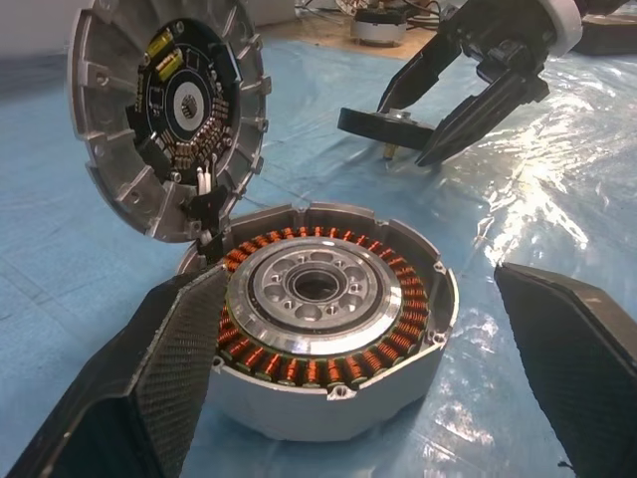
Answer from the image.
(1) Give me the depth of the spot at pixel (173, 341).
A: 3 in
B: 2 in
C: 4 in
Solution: A
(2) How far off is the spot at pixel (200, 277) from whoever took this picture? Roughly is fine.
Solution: 3 in
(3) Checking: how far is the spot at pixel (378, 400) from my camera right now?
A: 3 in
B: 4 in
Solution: B
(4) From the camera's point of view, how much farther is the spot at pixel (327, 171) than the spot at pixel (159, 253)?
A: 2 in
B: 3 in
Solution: B
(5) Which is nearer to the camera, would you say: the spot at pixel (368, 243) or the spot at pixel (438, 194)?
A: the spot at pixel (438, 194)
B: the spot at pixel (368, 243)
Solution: B
